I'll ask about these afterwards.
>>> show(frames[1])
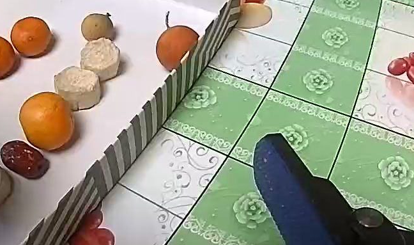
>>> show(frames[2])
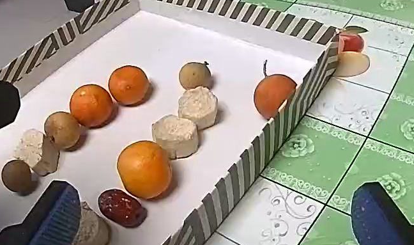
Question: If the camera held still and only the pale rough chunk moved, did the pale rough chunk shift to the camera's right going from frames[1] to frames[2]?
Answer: Yes.

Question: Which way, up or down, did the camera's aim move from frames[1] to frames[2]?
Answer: Up.

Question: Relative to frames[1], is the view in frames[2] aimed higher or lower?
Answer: Higher.

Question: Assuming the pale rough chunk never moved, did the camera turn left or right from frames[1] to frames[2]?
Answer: Left.

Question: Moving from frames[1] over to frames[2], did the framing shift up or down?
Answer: Up.

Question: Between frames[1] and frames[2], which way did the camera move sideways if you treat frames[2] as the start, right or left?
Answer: Right.

